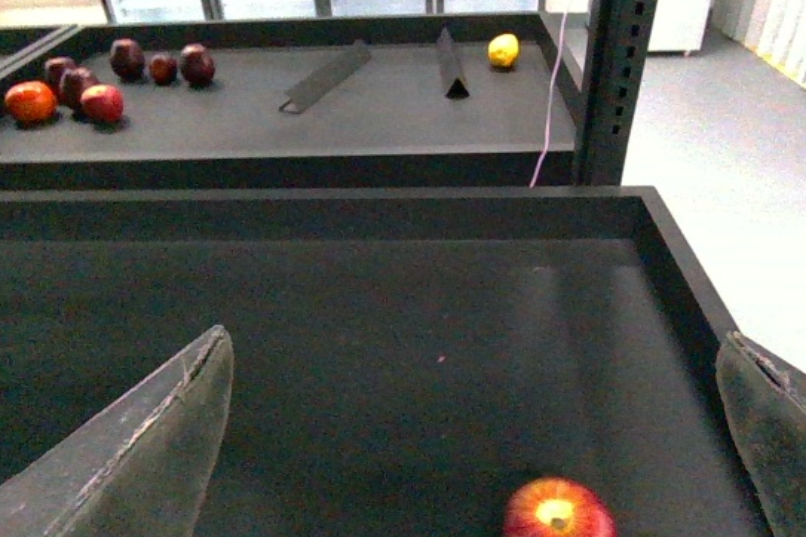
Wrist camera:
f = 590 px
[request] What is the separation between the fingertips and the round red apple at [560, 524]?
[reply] Around 381 mm.
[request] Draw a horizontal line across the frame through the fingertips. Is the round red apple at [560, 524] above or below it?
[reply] Below.
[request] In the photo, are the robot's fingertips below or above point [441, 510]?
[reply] Above.
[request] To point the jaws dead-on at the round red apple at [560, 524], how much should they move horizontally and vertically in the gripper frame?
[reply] Right 86 mm and down 326 mm.
